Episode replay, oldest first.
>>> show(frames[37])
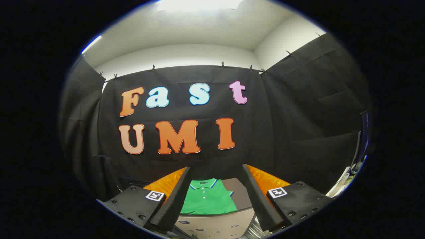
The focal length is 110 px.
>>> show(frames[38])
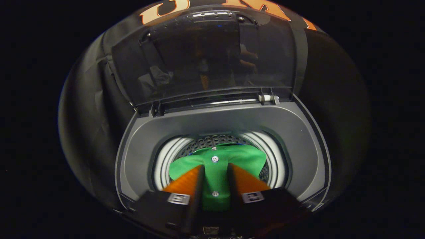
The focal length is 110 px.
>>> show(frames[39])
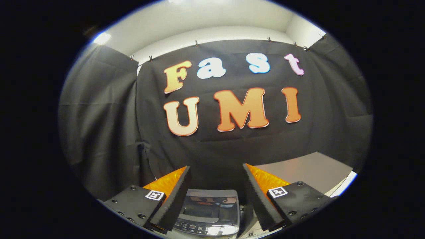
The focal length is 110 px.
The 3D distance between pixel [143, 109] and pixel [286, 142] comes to 1.301 m.
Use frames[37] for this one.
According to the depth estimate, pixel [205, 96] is 1.114 m from the camera.
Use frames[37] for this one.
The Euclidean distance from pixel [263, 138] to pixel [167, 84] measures 1.298 m.
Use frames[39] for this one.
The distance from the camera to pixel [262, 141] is 0.736 m.
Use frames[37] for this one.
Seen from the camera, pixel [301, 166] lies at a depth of 0.777 m.
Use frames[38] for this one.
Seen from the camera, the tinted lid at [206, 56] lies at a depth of 0.144 m.
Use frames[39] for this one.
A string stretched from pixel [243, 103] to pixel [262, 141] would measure 0.338 m.
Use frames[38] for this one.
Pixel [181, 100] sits 0.209 m from the camera.
